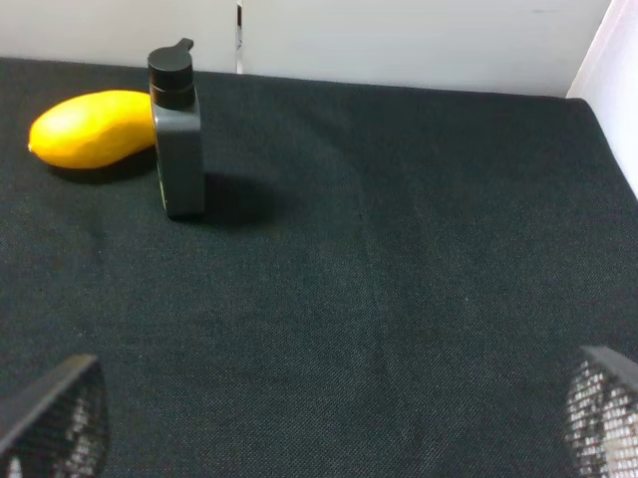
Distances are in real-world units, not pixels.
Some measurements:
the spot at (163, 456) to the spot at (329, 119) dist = 39 centimeters
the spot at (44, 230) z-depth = 48 centimeters
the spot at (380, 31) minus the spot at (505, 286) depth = 18 centimeters
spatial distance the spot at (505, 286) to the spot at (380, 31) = 34 centimeters
